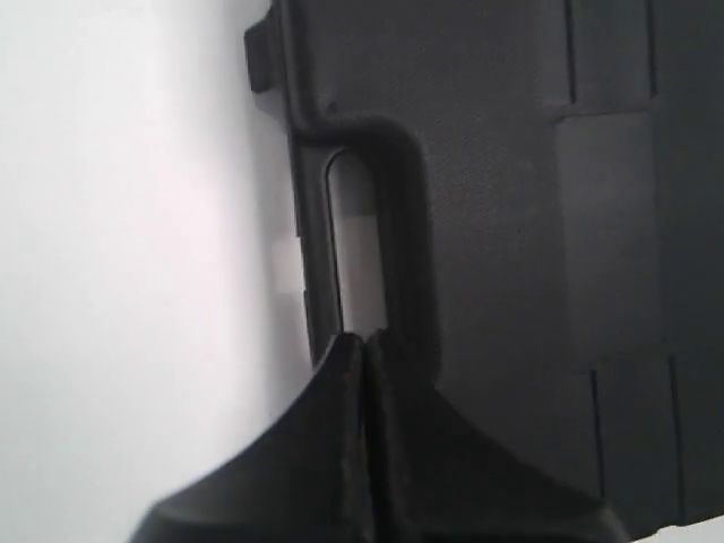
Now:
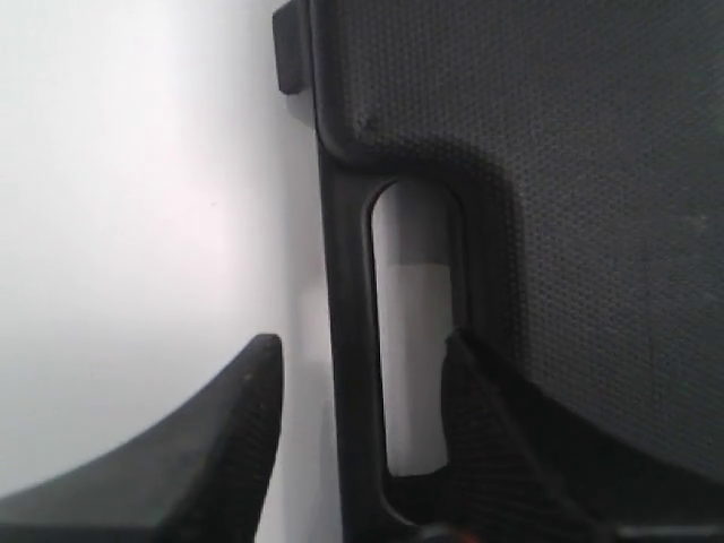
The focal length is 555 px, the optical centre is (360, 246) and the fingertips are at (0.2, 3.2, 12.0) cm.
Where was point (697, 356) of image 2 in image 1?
[530, 248]
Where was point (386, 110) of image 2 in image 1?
[341, 95]
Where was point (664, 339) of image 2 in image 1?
[511, 239]
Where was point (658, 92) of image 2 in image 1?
[503, 80]
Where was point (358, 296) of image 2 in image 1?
[322, 242]
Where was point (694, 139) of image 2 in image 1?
[525, 110]
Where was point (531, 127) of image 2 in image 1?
[430, 105]
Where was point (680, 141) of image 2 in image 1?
[517, 112]
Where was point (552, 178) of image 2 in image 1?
[443, 140]
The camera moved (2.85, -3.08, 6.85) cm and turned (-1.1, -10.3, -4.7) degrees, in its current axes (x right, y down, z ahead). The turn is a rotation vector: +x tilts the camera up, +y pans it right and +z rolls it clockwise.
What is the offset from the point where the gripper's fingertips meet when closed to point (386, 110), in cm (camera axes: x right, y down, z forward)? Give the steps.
In image 1: (341, 95)
Lens distortion: small
With the camera's turn undone = (341, 95) rotated by (1.1, 10.3, 4.7) degrees = (455, 85)
Shift in x = 455 − 386 = 69 px
Pixels from centre = 455 − 360 = 95 px
Depth = (focal length × move right − pixels from centre × move ahead) / shift = (555 × 2.85 − 95 × 6.85) / 69 = (1581.75 − 650.75) / 69 = 931 / 69 = 13.5 cm
Right of the camera = (x − centre x) × depth / focal length = (386 − 360) × 13.5 / 555 = 0.6 cm
Down from the camera = (y − centre y) × depth / focal length = (110 − 246) × 13.5 / 555 = -3.3 cm
Offset = (right, down, depth) − fingertips = (0.6, -3.3, 13.5) − (0.2, 3.2, 12.0) = (0.4, -6.5, 1.5) cm
Would the fingertips close on that exact spot? no
